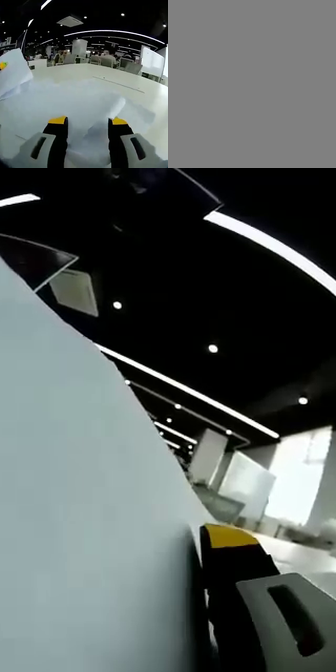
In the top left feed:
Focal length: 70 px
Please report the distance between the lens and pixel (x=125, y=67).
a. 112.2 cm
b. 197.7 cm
a.

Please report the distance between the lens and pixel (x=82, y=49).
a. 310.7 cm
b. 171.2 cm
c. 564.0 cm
c.

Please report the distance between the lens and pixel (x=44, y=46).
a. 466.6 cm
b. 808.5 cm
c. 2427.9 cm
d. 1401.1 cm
a.

